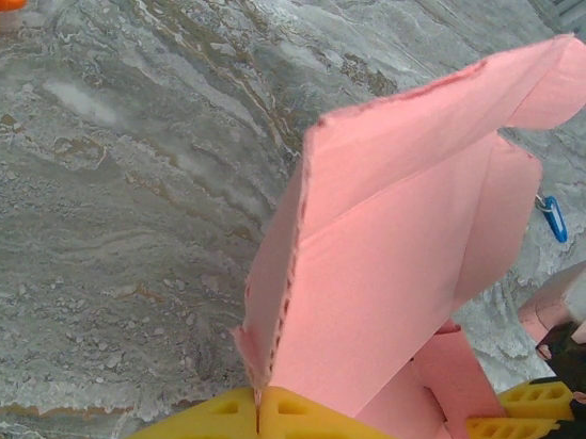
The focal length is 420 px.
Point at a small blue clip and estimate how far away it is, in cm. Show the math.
Position in the image: (552, 218)
Edges: (543, 196), (566, 242)
Size in the image = √((566 − 543)² + (242 − 196)²) = 51 px
Real size ≈ 5.2 cm
Depth = focal length × real size ÷ size in the image = 420 × 5.2 ÷ 51 = 42.8 cm
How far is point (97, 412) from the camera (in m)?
0.165
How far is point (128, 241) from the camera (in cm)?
18.9
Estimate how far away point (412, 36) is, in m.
0.365
